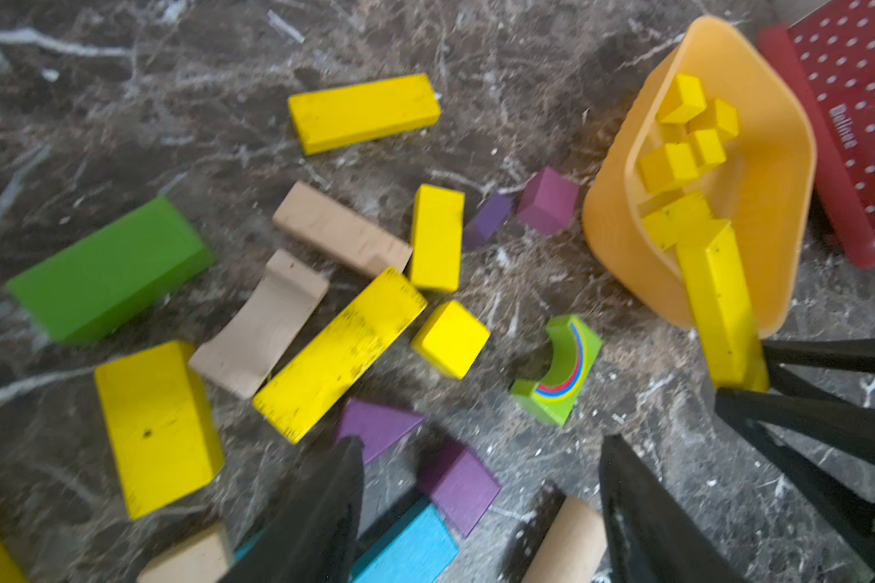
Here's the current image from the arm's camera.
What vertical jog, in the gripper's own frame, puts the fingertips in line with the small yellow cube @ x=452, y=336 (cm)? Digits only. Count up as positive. -5.4
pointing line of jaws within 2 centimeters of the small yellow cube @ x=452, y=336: No.
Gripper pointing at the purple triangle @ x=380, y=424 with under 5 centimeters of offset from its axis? No.
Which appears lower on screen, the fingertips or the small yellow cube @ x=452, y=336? The fingertips.
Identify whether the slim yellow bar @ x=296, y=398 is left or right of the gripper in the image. left
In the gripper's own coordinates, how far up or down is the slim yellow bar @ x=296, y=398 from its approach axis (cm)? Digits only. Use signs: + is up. -6.2
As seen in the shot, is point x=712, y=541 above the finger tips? No.
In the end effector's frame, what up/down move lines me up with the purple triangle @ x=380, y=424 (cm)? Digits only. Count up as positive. -7.3
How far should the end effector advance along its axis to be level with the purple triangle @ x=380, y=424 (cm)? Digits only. 6.8
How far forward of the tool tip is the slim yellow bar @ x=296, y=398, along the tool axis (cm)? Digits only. 7.3
